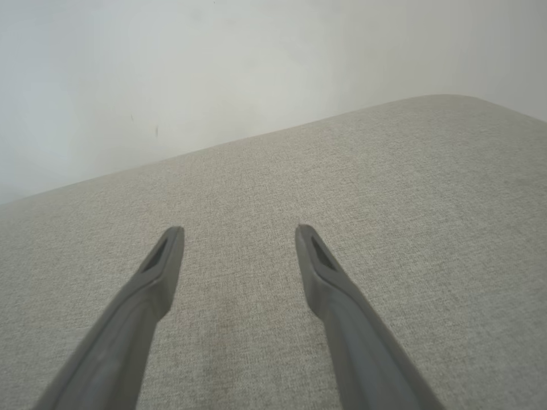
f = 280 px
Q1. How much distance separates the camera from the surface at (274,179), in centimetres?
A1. I'd say 25.7 centimetres.

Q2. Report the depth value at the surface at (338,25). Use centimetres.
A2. That's 47.3 centimetres.

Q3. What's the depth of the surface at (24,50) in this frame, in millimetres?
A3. Roughly 416 millimetres from the viewpoint.

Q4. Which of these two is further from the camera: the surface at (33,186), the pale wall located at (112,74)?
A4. The surface at (33,186) sits farther back.

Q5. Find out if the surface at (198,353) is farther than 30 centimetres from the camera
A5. No.

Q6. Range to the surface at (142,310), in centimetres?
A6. Depth: 7.1 centimetres.

